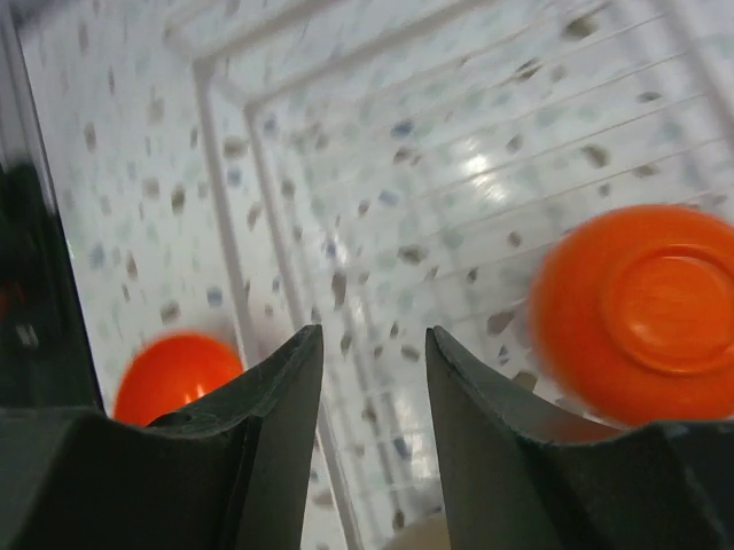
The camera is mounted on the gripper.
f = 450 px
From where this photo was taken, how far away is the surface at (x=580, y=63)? The surface at (x=580, y=63) sits about 29.9 cm away.
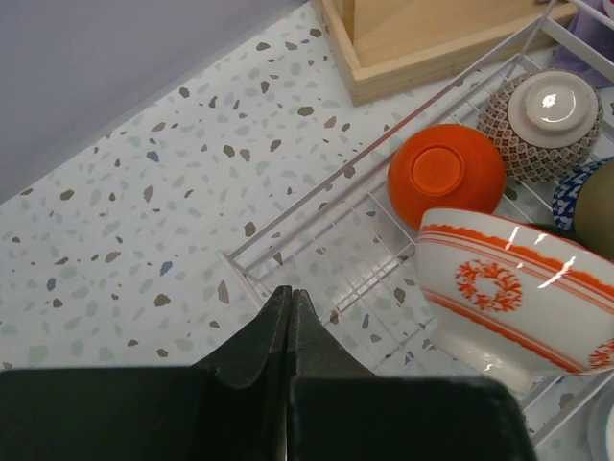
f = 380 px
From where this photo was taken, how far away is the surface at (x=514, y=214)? The surface at (x=514, y=214) sits about 42.4 cm away.
